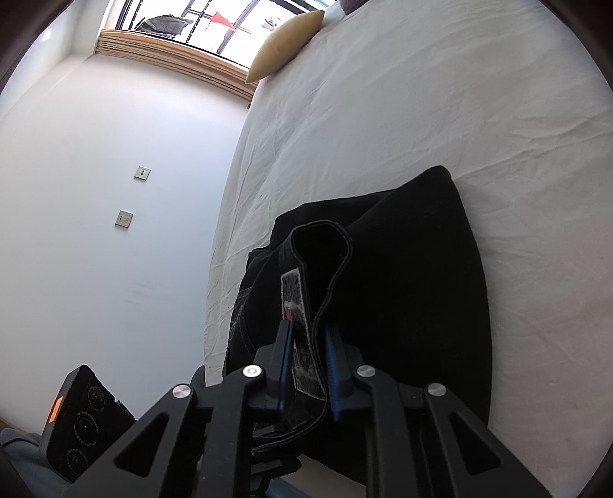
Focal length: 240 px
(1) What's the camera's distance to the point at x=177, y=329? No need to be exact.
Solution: 43 inches
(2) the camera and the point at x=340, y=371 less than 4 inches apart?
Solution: Yes
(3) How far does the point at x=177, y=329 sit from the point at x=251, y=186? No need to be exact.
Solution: 39 inches
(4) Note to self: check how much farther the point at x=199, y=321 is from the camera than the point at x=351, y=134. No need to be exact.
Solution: 37 inches
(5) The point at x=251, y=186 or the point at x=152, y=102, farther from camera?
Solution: The point at x=152, y=102
